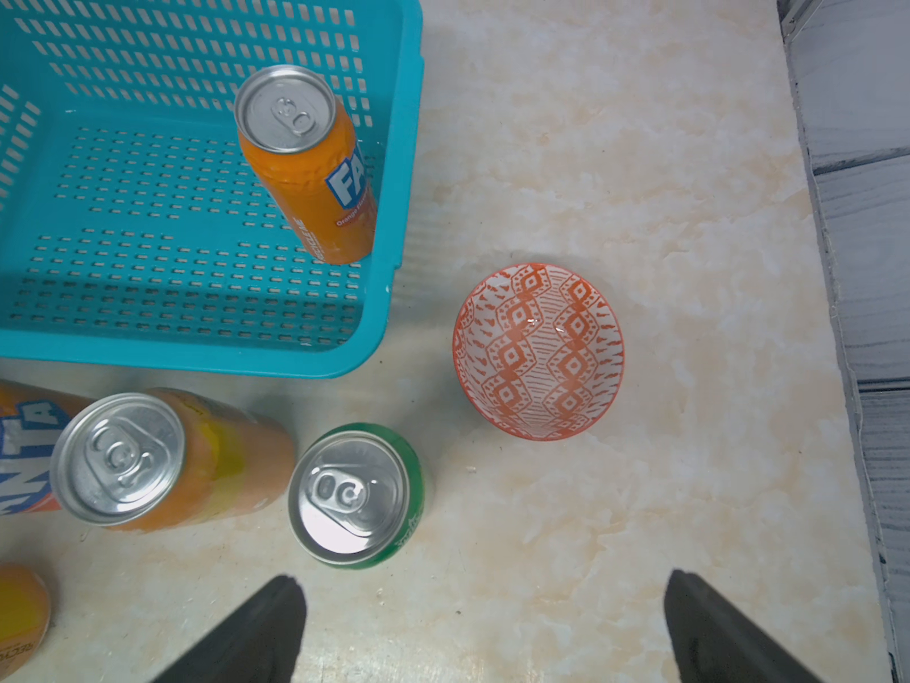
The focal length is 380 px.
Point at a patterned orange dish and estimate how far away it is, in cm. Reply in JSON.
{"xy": [537, 340], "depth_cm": 30.0}
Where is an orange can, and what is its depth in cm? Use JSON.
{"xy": [298, 138], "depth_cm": 20.8}
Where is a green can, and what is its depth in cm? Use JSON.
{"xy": [359, 494], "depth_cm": 17.3}
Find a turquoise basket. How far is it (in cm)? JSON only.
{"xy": [128, 254], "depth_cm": 30.2}
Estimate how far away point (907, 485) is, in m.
0.30
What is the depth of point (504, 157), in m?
0.35
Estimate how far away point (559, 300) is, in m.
0.28
